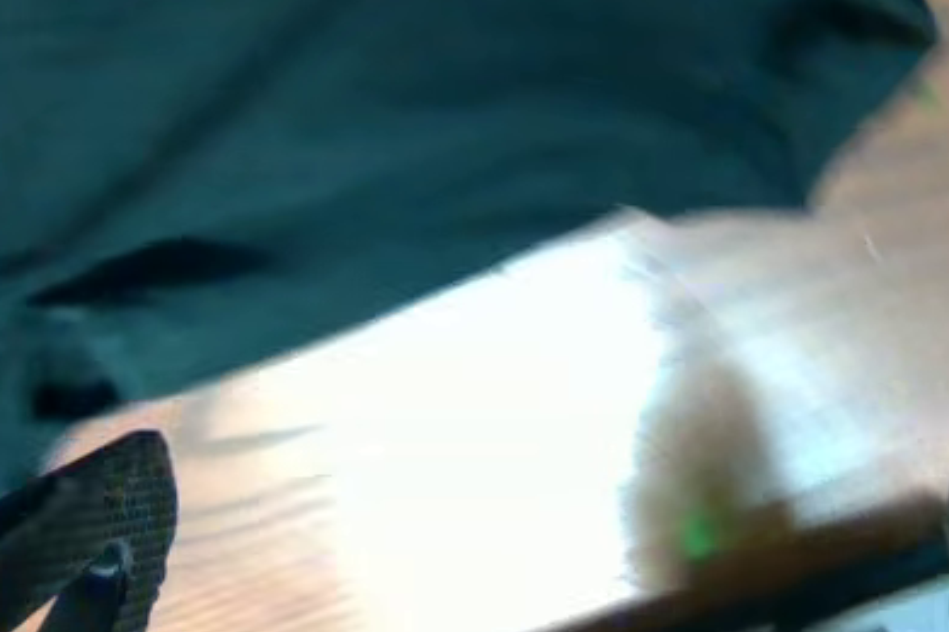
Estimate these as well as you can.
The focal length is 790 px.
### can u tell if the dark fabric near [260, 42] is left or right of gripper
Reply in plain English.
Going by the photo, left.

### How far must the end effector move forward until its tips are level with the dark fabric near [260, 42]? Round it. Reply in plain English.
I'd say 18 cm.

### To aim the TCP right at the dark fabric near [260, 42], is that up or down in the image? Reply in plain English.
Up, in its own frame.

